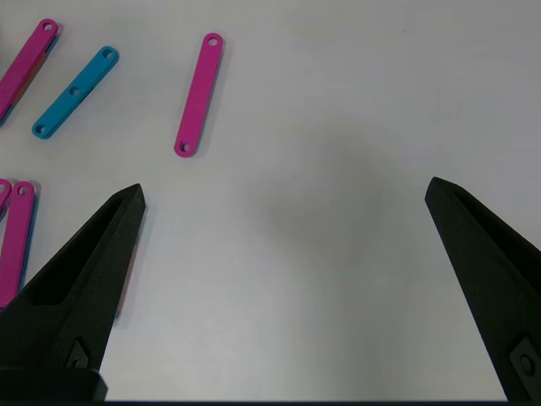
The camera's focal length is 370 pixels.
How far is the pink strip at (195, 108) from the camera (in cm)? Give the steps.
Actual size ≈ 13.1 cm
Edges: (183, 157), (216, 33)
Size in pixels = √((216 - 183)² + (157 - 33)²) = 128 px
Distance from the camera = focal length × actual size / size in pixels = 370 × 13.1 / 128 = 37.9 cm
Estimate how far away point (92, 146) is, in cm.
36.3
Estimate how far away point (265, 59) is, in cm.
37.1
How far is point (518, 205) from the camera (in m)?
0.337
